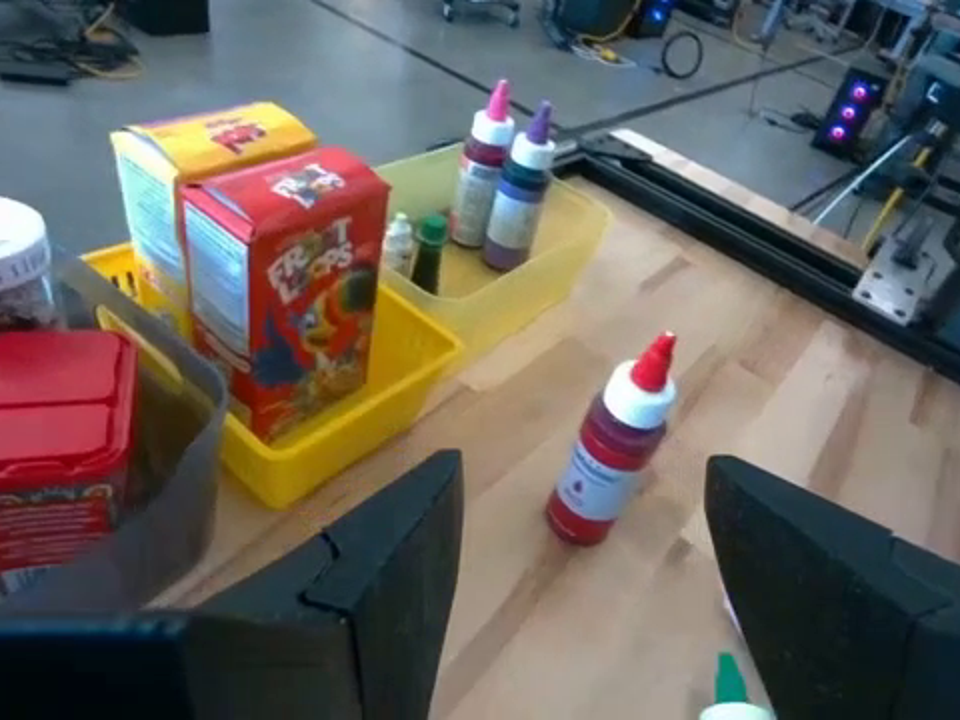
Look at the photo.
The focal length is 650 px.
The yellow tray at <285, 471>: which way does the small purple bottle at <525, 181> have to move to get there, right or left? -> Left.
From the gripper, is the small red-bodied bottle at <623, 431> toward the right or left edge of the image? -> Right.
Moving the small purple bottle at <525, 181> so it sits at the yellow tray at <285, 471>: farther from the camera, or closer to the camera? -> Closer.
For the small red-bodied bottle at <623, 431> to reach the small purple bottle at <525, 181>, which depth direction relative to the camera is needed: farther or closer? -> Farther.
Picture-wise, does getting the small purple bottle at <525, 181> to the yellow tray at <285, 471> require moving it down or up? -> Down.
